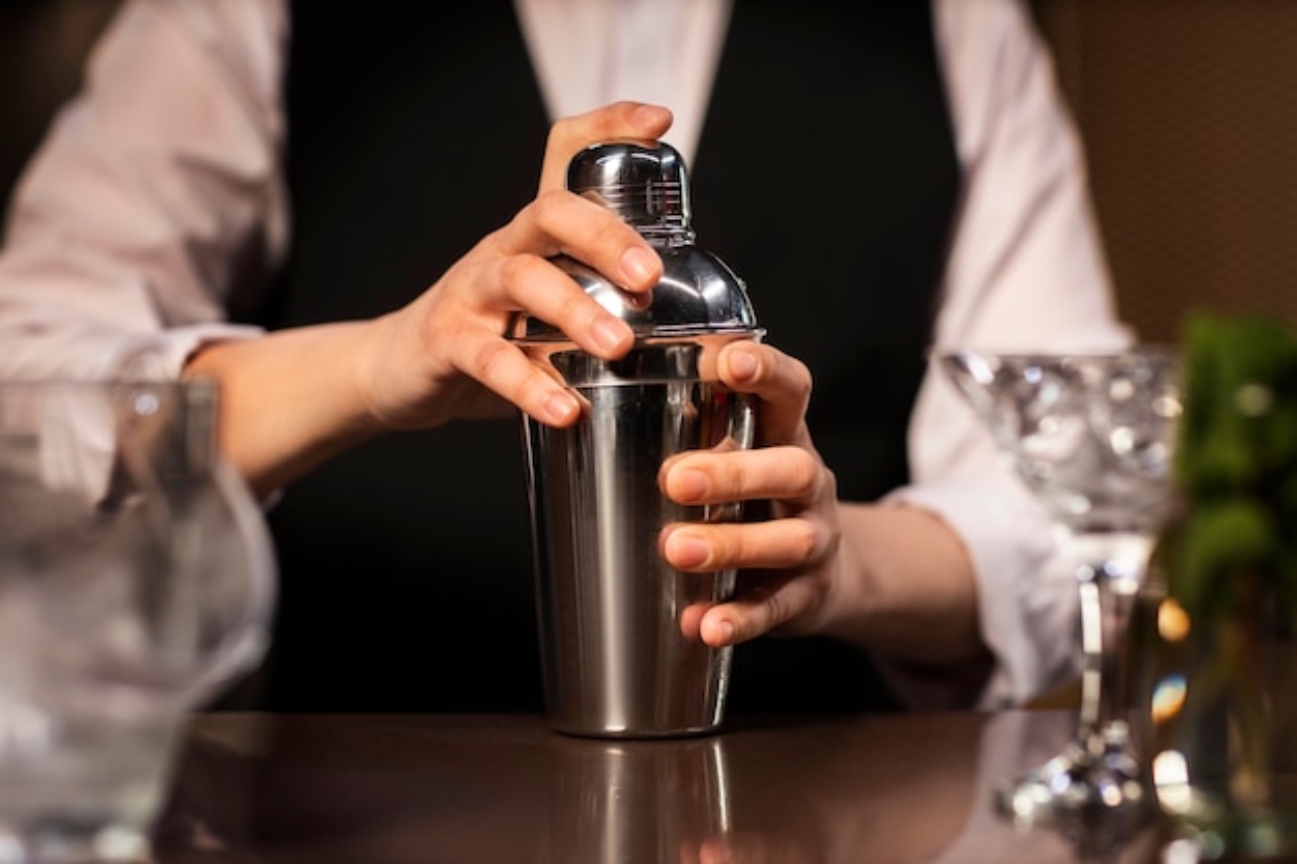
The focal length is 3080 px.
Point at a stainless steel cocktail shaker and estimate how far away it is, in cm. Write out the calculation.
Location: (624, 463)
Endpoints: (616, 736), (653, 148)
Size in the image = √((653 − 616)² + (736 − 148)²) = 589 px
Real size ≈ 20.7 cm
Depth = focal length × real size ÷ size in the image = 3080 × 20.7 ÷ 589 = 108.2 cm
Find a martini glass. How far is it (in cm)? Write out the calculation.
Location: (1107, 533)
Endpoints: (1078, 355), (1107, 823)
Size in the image = √((1107 − 1078)² + (823 − 355)²) = 469 px
Real size ≈ 15.1 cm
Depth = focal length × real size ÷ size in the image = 3080 × 15.1 ÷ 469 = 99.2 cm
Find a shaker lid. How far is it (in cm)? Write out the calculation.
Location: (672, 237)
Endpoints: (599, 144), (695, 332)
Size in the image = √((695 − 599)² + (332 − 144)²) = 211 px
Real size ≈ 7.5 cm
Depth = focal length × real size ÷ size in the image = 3080 × 7.5 ÷ 211 = 109.5 cm
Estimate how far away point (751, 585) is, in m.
1.144
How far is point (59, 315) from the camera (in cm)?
147.2
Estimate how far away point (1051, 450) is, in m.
0.992
